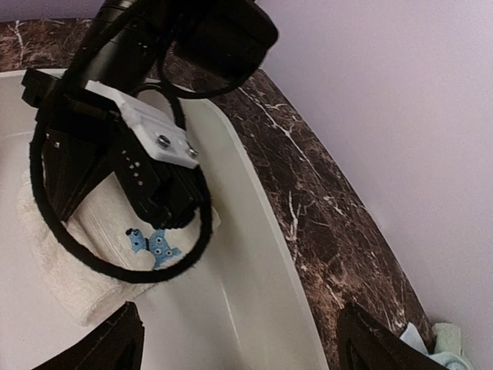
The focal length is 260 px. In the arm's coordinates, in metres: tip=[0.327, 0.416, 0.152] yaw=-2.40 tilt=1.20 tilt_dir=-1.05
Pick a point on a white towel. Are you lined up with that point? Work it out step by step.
White towel: at (89, 294)
Spot straight below the gripper: (161, 341)
Error right in the picture: about -0.063 m
Error up in the picture: about 0.020 m
Picture right, in the arm's axes = (cos(yaw), sin(yaw)) = (cos(-2.40), sin(-2.40)) = (-0.737, -0.675)
Picture up, in the arm's axes = (-sin(yaw), cos(yaw)) = (0.675, -0.737)
Move = error right * picture right + error up * picture up = -0.063 * (-0.737, -0.675) + 0.020 * (0.675, -0.737) = (0.060, 0.028) m
Goal = tip + move = (0.327, 0.416) + (0.060, 0.028) = (0.387, 0.444) m
Distance to move = sqrt(0.060^2 + 0.028^2) = 0.066 m
Lined up (within 0.02 m)? 0.066 >= 0.02, so no
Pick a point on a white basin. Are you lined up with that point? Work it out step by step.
White basin: at (235, 314)
Spot straight below the gripper: (161, 341)
Error right in the picture: about 0.068 m
Error up in the picture: about 0.034 m
Picture right, in the arm's axes = (cos(yaw), sin(yaw)) = (cos(-2.40), sin(-2.40)) = (-0.737, -0.675)
Picture up, in the arm's axes = (-sin(yaw), cos(yaw)) = (0.675, -0.737)
Move = error right * picture right + error up * picture up = 0.068 * (-0.737, -0.675) + 0.034 * (0.675, -0.737) = (-0.027, -0.071) m
Goal = tip + move = (0.327, 0.416) + (-0.027, -0.071) = (0.300, 0.345) m
Distance to move = sqrt((-0.027)^2 + (-0.071)^2) = 0.076 m
Lined up (within 0.02 m)? 0.076 >= 0.02, so no
